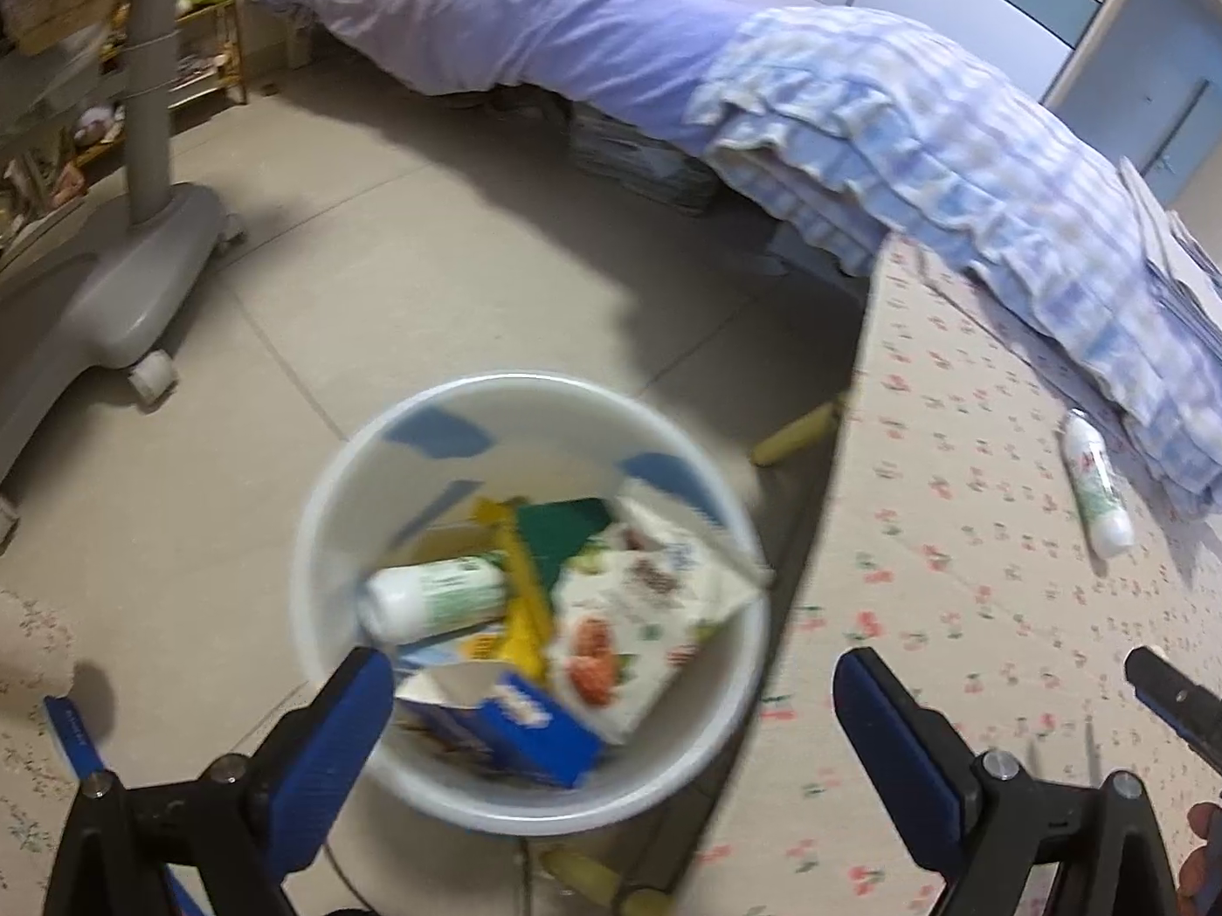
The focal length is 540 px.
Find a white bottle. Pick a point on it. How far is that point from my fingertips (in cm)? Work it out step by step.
Where the fingertips would meet: at (611, 644), depth ≈ 13.1 cm
White bottle: at (408, 602), depth ≈ 24.3 cm
Ahead = object depth - fingertip depth = 24.3 - 13.1 = 11.2 cm
Right of the fingertips ≈ -9.8 cm
Down from the fingertips ≈ 1.3 cm
Straight-line distance = sqrt(ahead^2 + right^2 + down^2) = sqrt(11.2^2 + (-9.8)^2 + 1.3^2) = 14.9 cm
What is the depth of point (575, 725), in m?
0.194
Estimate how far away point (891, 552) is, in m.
0.227
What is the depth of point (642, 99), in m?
0.501
